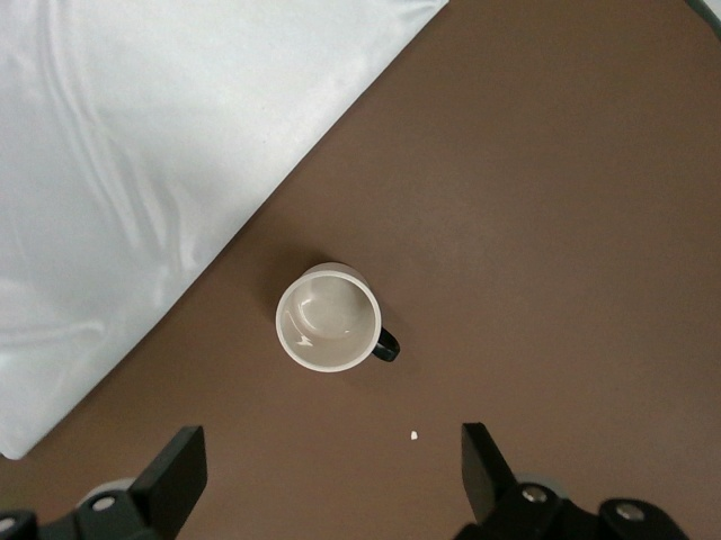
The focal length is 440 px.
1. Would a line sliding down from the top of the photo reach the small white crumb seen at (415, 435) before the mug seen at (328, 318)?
no
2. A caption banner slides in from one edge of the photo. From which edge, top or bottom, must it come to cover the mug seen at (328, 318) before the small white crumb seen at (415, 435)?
top
